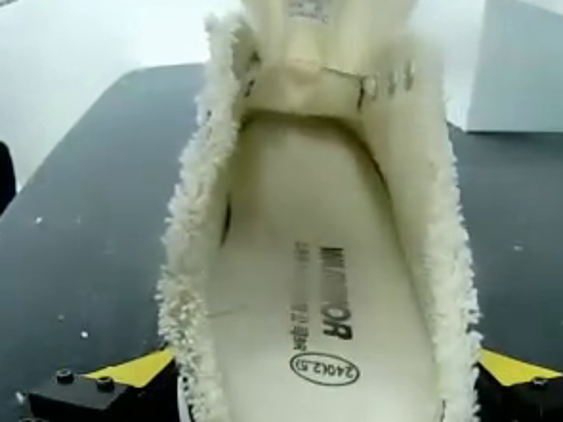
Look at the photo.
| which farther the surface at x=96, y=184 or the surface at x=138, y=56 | The surface at x=138, y=56. |
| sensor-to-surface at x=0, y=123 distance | 136.0 centimetres. |
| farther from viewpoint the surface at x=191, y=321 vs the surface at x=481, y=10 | The surface at x=481, y=10. |
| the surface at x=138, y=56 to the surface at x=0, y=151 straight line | 58.4 centimetres. |
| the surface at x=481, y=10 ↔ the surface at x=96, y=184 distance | 34.9 centimetres. |
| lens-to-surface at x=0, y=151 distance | 101.1 centimetres. |
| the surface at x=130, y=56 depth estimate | 129.8 centimetres. |
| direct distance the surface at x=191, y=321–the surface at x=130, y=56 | 144.5 centimetres. |
